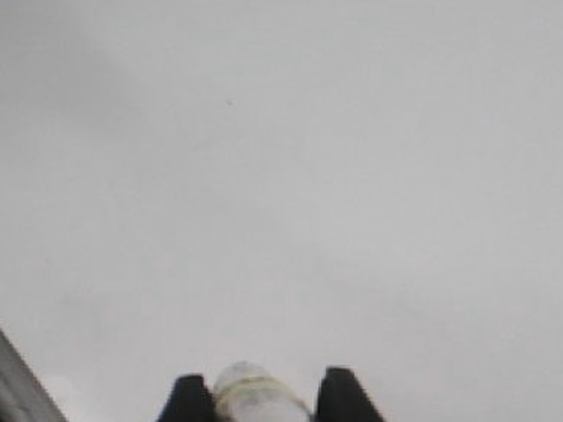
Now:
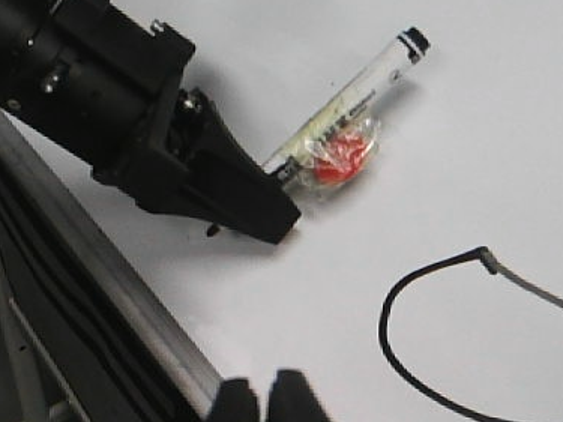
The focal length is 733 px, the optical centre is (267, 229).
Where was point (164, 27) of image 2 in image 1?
moved
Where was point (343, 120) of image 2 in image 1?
moved
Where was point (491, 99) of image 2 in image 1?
[389, 129]
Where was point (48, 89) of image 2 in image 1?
moved
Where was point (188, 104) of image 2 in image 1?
moved
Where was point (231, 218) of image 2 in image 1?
moved
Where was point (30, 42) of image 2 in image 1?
moved
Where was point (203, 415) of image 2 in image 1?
out of view
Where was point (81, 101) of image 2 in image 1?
moved
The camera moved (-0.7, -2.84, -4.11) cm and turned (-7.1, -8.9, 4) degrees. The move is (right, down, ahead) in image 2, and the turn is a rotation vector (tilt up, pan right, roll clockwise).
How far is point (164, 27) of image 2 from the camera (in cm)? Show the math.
Same point in image 1: it moved, so can't triangulate
Depth ≈ 32.1 cm
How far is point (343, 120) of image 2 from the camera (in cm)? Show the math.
Same point in image 1: it moved, so can't triangulate
Depth ≈ 35.8 cm
